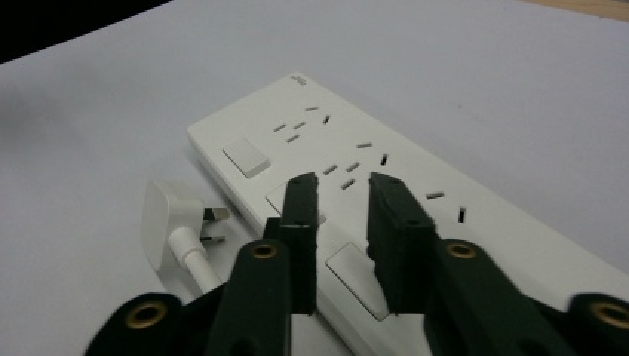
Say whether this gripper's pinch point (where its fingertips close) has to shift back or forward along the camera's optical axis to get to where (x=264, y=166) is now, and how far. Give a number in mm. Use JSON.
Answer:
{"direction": "forward", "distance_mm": 49}

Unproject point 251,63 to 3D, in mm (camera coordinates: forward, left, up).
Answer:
(280, 54, 100)

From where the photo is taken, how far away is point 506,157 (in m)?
0.181

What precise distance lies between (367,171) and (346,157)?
0.044 feet

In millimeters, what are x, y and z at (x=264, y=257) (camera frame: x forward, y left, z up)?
(68, 10, -17)

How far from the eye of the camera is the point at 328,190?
0.484 ft

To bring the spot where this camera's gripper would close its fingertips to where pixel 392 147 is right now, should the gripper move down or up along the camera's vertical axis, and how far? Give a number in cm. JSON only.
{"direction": "up", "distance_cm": 2.2}

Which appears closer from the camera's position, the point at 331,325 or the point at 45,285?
the point at 331,325

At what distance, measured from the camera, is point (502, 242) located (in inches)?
4.82

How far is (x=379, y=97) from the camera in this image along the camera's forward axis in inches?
9.05

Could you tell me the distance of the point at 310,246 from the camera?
0.074 metres

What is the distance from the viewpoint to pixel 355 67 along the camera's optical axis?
0.258m

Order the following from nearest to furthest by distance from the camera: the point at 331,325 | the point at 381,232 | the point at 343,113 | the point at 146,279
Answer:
the point at 381,232 → the point at 331,325 → the point at 146,279 → the point at 343,113

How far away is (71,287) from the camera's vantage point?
0.156 metres

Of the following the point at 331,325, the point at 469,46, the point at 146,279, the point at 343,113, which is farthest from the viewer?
the point at 469,46

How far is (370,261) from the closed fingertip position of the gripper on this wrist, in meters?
0.030

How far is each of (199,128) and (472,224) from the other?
0.152m

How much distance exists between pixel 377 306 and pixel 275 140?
0.100 m

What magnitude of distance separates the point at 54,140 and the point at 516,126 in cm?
31.9

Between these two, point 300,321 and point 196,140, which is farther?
point 196,140

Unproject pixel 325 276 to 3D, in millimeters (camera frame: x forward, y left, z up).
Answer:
(121, -4, -37)

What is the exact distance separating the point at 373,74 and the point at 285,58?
80mm

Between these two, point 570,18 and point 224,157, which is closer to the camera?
point 224,157

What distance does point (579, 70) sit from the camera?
226mm

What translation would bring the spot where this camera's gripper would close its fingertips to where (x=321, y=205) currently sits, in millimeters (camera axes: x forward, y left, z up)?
(30, 6, -6)

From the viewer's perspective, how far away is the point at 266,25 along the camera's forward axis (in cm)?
32.5

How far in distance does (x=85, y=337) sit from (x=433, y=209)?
0.160 meters
